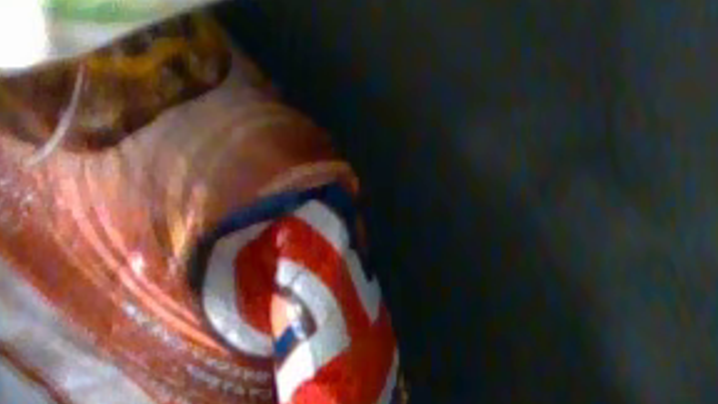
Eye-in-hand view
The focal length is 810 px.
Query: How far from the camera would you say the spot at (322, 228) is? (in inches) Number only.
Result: 3.1
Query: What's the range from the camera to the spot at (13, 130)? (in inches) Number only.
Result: 3.4
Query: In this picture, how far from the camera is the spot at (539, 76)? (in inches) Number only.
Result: 3.6
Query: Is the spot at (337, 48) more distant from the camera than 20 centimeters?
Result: No.
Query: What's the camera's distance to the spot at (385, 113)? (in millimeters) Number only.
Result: 98
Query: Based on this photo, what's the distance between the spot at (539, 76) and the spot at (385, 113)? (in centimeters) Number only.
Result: 1.9
